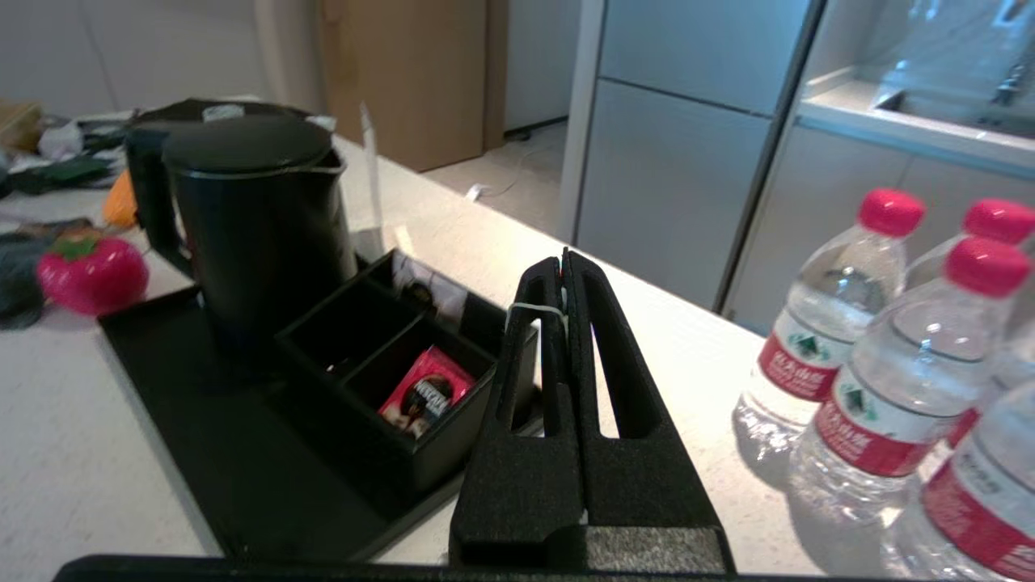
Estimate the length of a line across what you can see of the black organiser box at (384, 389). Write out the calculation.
Real span ≈ 16.7 cm
Edge pixels: (321, 438), (495, 305)
Span in the image = √((495 - 321)² + (438 - 305)²) = 219 px
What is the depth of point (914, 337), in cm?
28.4
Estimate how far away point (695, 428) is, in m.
0.42
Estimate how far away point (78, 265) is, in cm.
47.8
